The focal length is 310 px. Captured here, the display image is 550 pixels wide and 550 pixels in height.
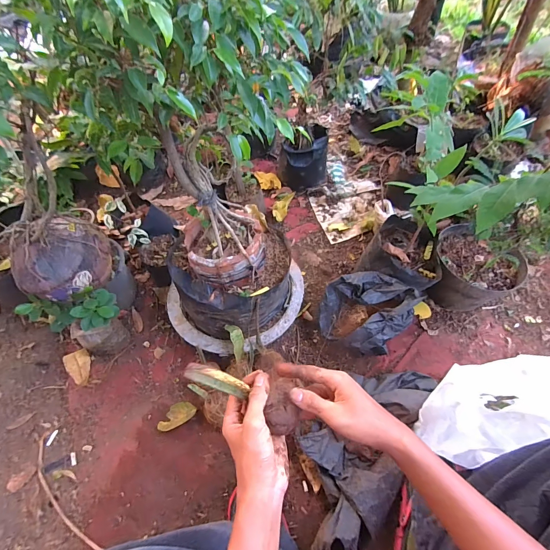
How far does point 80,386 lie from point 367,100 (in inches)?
54.88

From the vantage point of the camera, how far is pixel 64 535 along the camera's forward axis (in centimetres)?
64.8

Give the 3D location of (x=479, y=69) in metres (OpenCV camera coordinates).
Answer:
(0.875, -0.880, 1.322)

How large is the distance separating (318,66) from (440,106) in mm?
478

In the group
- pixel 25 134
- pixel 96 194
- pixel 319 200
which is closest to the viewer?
pixel 25 134

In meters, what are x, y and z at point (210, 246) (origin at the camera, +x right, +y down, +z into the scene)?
(-0.144, -0.064, 0.690)

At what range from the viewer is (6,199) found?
787 mm

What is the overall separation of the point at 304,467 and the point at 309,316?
0.356 m

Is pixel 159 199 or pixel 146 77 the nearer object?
pixel 146 77

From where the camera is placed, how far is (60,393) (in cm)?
79.9

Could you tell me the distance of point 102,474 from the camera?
2.305 feet

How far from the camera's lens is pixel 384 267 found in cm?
77.1

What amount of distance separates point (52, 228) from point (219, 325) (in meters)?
0.434

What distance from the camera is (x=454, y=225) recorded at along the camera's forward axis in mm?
846

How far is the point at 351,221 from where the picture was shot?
1.058 metres

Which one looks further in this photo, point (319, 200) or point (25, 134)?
point (319, 200)

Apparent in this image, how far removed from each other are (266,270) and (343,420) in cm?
44.0

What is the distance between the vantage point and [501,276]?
29.82 inches

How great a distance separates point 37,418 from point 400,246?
102.9 cm

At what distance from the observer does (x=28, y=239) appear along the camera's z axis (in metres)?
0.662

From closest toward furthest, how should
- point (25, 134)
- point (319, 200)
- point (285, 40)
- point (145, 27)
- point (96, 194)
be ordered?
point (145, 27), point (285, 40), point (25, 134), point (319, 200), point (96, 194)

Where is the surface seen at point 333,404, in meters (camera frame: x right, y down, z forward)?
(0.071, 0.157, 0.373)

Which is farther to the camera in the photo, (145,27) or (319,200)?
(319,200)
